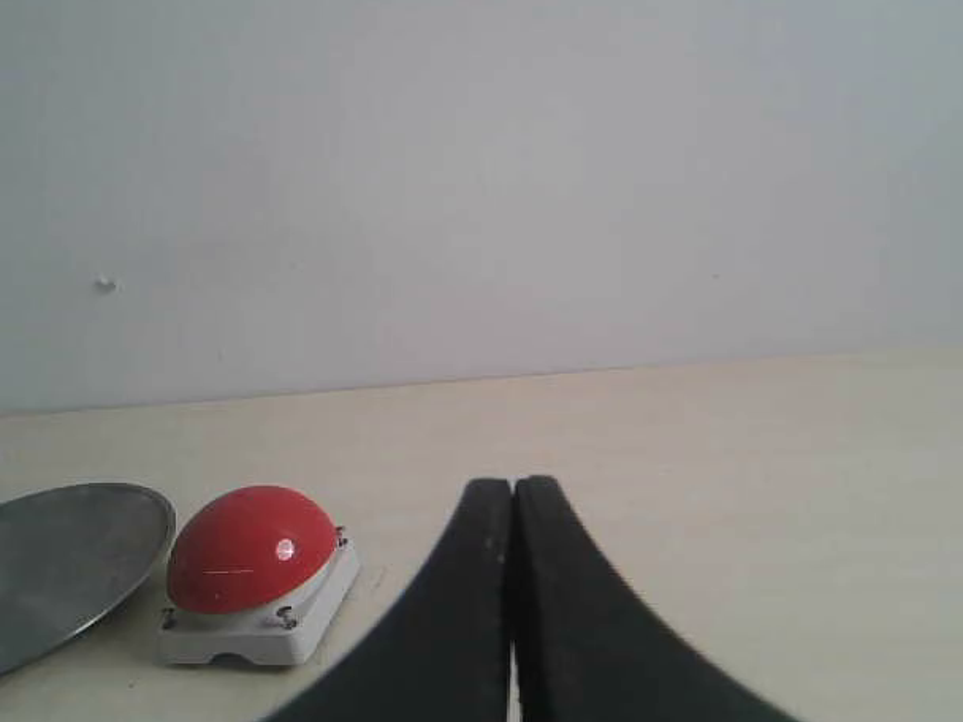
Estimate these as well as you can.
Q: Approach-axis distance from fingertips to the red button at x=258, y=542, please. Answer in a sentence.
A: Depth-wise, along the approach, the red button at x=258, y=542 lies in front of the fingers by 24.6 cm.
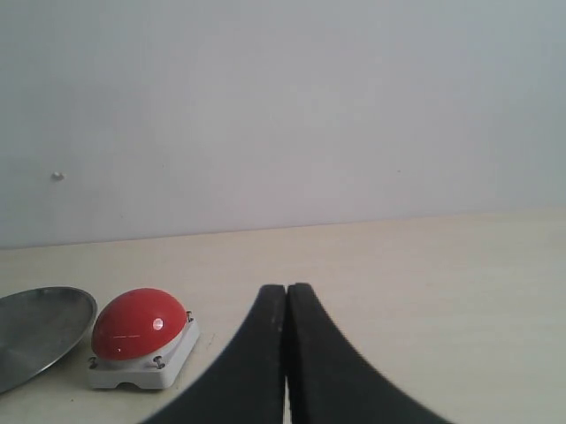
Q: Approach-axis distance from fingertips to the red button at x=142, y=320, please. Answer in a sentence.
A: Depth-wise, along the approach, the red button at x=142, y=320 lies in front of the fingers by 24.6 cm.
